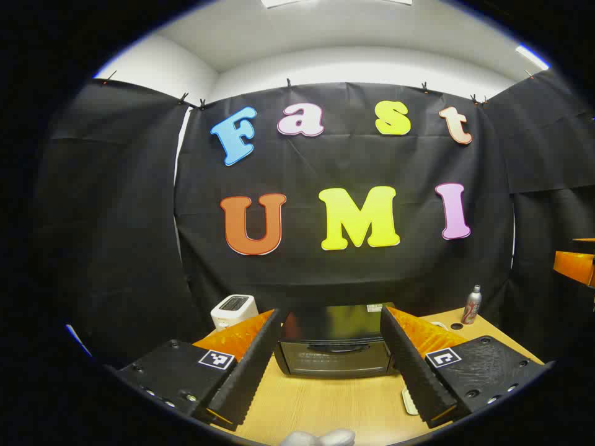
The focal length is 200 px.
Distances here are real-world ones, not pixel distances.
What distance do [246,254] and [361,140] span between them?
0.746 metres

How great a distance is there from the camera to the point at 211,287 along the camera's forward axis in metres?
0.832

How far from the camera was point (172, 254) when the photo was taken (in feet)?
2.536

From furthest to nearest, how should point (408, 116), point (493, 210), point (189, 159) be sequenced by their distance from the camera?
point (189, 159)
point (408, 116)
point (493, 210)

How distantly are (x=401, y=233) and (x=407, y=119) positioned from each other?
653mm

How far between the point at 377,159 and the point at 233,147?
0.672 metres

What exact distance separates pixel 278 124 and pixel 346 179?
44.7 centimetres

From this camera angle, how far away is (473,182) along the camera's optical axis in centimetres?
61.3

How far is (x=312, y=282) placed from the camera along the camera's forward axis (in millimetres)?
748

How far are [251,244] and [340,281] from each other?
397 mm

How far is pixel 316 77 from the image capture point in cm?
83.5

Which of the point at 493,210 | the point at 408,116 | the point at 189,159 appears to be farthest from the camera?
the point at 189,159

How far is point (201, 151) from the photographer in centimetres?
88.6

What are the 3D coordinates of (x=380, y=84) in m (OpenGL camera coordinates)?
(0.408, 0.887, -0.768)

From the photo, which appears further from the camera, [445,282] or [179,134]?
[179,134]

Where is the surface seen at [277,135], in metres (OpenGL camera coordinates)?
(-0.108, 0.456, -0.832)

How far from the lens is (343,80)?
2.660 ft

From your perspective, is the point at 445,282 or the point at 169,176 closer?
the point at 445,282

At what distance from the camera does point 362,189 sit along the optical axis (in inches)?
30.09

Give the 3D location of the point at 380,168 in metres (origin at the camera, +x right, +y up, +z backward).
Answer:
(0.345, 0.266, -0.757)

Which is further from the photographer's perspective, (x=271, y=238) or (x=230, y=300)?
(x=271, y=238)

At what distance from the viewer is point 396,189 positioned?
0.736m

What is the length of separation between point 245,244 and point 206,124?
0.798 m
